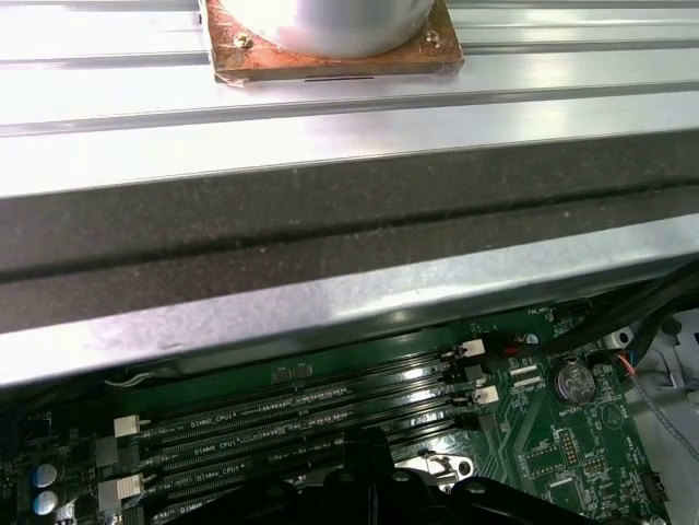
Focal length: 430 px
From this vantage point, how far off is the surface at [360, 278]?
About 4.9 centimeters
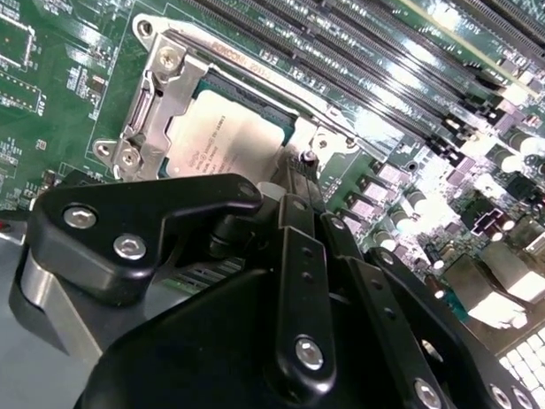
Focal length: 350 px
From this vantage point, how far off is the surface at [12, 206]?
About 16.8 centimeters
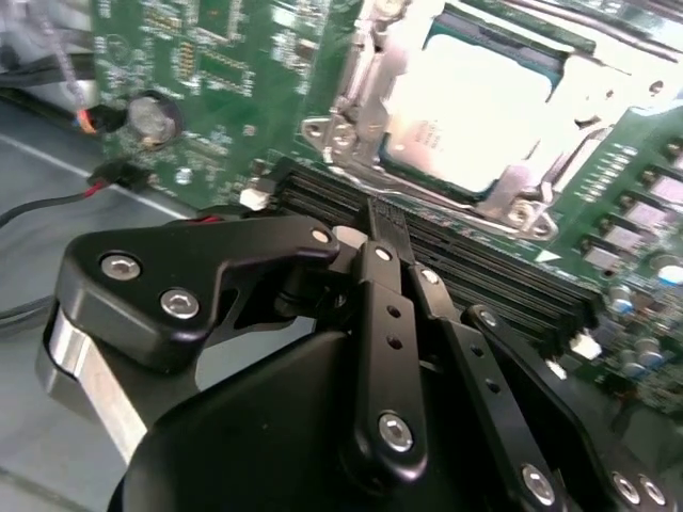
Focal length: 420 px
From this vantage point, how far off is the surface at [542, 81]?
About 12.3 centimeters
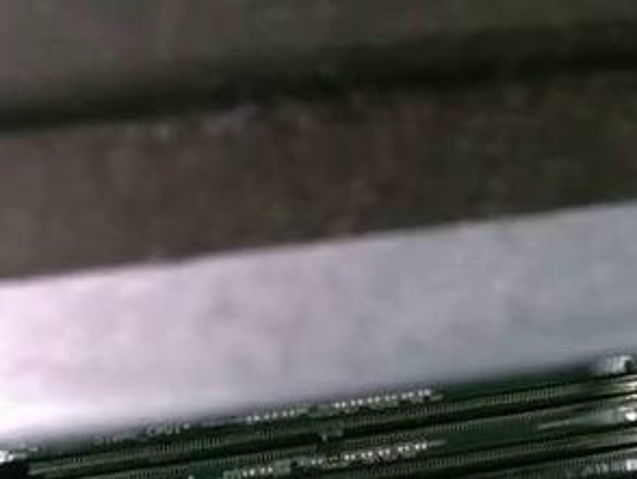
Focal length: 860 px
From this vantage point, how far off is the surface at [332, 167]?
About 2.8 centimeters
